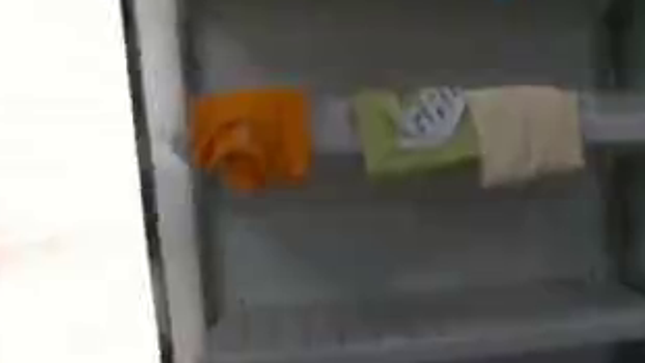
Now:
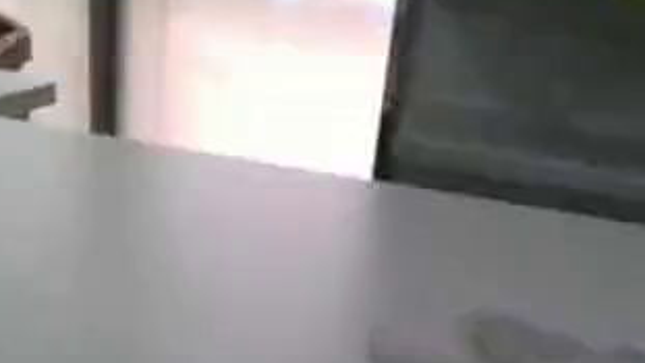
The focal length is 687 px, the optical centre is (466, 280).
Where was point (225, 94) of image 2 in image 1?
[47, 349]
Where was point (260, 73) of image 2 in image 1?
[80, 320]
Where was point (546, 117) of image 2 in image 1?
[370, 290]
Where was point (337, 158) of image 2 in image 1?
out of view
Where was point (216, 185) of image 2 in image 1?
out of view
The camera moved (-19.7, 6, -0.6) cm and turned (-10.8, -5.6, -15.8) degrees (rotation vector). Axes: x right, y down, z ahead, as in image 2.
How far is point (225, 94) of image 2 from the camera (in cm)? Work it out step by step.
In image 1: (47, 349)
Lens distortion: small
Without the rotation = (47, 349) rotated by (10.8, 5.6, 15.8) degrees = (143, 117)
Shift in x = 143 - 225 = -82 px
Pixels from centre = 143 - 466 = -323 px
Depth = (focal length * move right - pixels from centre * move ahead) / shift = (687 * (-19.7) - (-323) * (-0.6)) / (-82) = (-13533.9 - 193.8) / (-82) = -13727.7 / (-82) = 167.4 cm
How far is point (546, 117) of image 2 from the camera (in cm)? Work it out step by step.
In image 1: (370, 290)
Lens distortion: small
Without the rotation = (370, 290) rotated by (10.8, 5.6, 15.8) degrees = (455, 144)
Shift in x = 455 - 546 = -91 px
Pixels from centre = 455 - 466 = -11 px
Depth = (focal length * move right - pixels from centre * move ahead) / shift = (687 * (-19.7) - (-11) * (-0.6)) / (-91) = (-13533.9 - 6.6) / (-91) = -13540.5 / (-91) = 148.8 cm
